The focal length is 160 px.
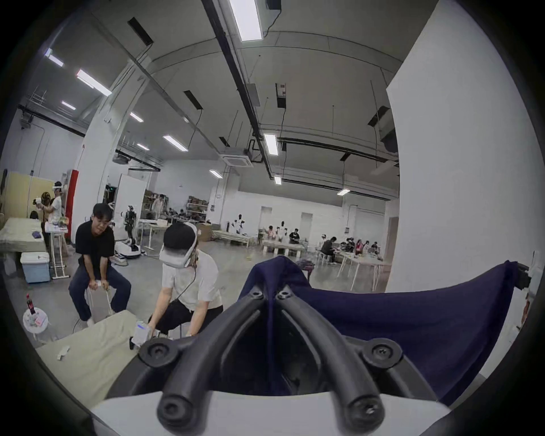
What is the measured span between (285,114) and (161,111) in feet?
17.650

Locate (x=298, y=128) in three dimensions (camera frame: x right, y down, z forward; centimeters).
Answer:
(105.0, -365.5, 584.6)

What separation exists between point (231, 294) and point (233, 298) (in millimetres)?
164

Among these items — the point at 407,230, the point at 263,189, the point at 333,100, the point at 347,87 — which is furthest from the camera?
the point at 263,189

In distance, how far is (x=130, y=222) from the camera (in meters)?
2.744

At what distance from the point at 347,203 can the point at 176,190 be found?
10755 mm

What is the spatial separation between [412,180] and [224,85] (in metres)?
5.541

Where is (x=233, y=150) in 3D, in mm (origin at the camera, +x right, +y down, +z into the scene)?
(-1336, -2301, 5031)

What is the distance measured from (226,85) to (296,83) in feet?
7.192

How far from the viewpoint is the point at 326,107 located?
4.369 meters

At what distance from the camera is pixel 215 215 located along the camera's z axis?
29.138ft

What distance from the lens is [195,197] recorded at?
9.366 meters

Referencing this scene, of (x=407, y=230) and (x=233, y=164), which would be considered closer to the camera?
(x=407, y=230)

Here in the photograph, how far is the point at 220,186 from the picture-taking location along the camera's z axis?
29.584 feet

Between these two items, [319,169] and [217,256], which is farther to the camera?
[319,169]

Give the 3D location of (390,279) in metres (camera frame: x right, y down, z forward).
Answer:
(1.015, 0.524, 1.090)

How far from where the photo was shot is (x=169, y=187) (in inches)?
370.90

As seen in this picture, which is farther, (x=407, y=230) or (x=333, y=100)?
(x=333, y=100)

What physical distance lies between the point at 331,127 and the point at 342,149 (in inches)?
81.69

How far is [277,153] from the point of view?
4586mm

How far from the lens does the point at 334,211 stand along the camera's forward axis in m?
8.543

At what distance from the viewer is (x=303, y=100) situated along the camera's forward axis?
167.74 inches

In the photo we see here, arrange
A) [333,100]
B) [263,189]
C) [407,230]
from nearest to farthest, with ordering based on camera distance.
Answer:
1. [407,230]
2. [333,100]
3. [263,189]
